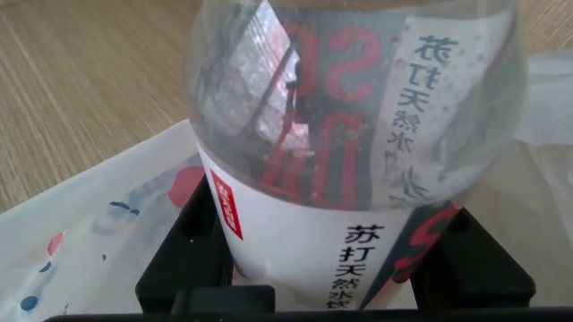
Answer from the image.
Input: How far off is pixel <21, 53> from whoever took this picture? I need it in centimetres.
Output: 21.6
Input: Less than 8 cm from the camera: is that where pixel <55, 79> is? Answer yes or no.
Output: No.
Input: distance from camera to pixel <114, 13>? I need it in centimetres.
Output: 24.9
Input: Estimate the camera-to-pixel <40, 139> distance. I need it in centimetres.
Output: 17.8
